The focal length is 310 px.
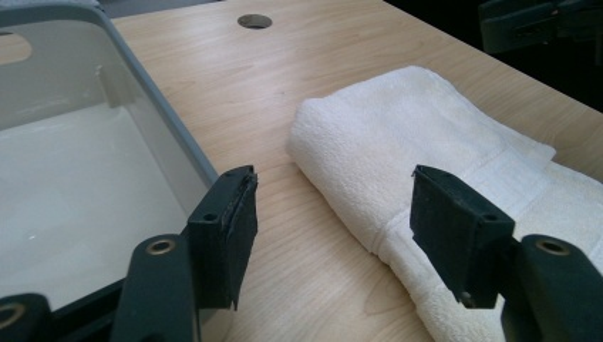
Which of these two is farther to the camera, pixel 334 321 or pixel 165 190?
pixel 165 190

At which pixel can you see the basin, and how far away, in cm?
(93, 164), 24.0 cm

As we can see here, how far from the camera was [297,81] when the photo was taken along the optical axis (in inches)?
13.64

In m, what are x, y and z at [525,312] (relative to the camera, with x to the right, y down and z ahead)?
(0.045, 0.028, 0.061)

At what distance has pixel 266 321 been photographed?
179mm

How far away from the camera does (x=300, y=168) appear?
0.238 metres

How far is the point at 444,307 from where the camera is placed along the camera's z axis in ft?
0.523

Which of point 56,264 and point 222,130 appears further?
point 222,130

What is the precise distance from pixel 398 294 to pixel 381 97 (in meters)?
0.147

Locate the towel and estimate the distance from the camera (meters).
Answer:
[381, 141], 0.210 meters

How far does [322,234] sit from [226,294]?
0.151 m

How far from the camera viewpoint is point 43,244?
195mm

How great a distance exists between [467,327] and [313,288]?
8.6 cm

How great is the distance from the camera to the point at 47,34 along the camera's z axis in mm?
234

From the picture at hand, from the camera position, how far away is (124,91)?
266 mm

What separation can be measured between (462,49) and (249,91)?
0.319m

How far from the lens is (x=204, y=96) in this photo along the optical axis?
315mm

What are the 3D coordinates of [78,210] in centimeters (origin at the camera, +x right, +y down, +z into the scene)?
(-15.5, 2.7, 21.3)

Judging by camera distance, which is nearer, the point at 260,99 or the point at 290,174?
the point at 290,174
